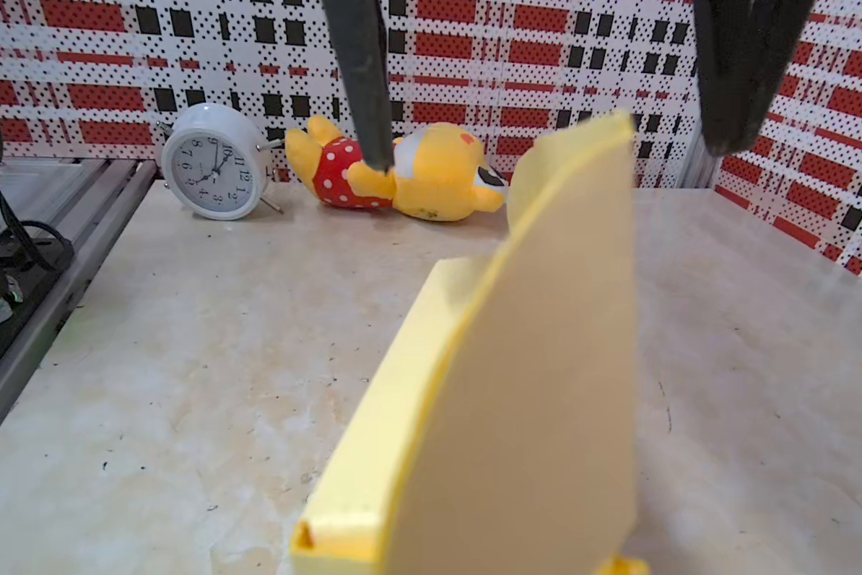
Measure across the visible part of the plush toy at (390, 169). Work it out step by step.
Actual size ≈ 19.8 cm
Edges: (291, 164), (500, 175)
Apparent size = √((500 - 291)² + (175 - 164)²) = 209 px
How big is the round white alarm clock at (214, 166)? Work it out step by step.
Actual size ≈ 9.4 cm
Edges: (194, 211), (239, 113)
Apparent size = √((239 - 194)² + (211 - 113)²) = 108 px
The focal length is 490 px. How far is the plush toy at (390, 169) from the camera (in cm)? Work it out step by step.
Depth = focal length × actual size / apparent size = 490 × 19.8 / 209 = 46.4 cm
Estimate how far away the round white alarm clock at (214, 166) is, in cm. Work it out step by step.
Depth = focal length × actual size / apparent size = 490 × 9.4 / 108 = 42.6 cm
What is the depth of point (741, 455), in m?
0.29
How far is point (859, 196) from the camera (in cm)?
54.8
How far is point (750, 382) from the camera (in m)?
0.34
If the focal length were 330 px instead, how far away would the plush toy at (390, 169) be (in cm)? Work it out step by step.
Depth = focal length × actual size / apparent size = 330 × 19.8 / 209 = 31.3 cm
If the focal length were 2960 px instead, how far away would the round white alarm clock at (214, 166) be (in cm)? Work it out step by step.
Depth = focal length × actual size / apparent size = 2960 × 9.4 / 108 = 257.6 cm
